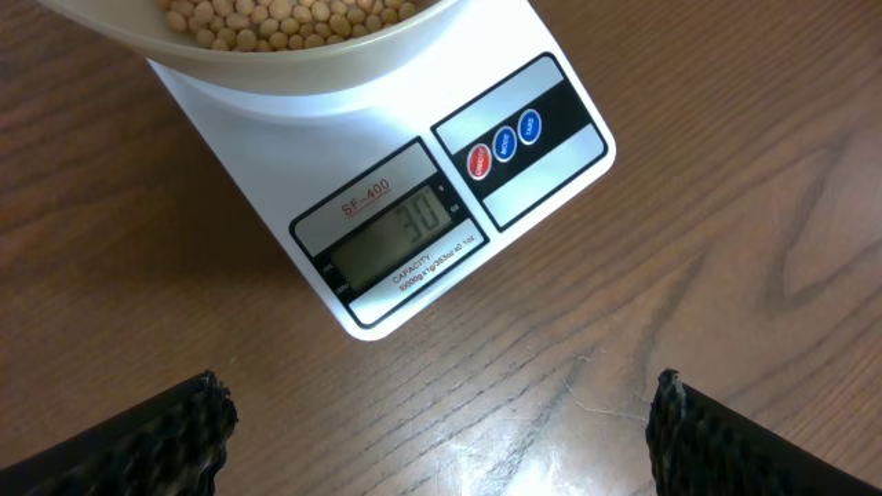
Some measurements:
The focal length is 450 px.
Looking down the gripper's axis, the fingertips are behind the white scale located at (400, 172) by 0.114 m.
Distance from the claw tips to the display is estimated at 0.106 m.
The depth at the bowl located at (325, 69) is 0.118 m.
With the gripper as reference, the bowl sits to the left.
To line the gripper up with the white scale, it should move 0.018 m left and 0.017 m up.
In end-effector coordinates, the vertical delta from the gripper's pointing axis to the bowl is 0.063 m up.
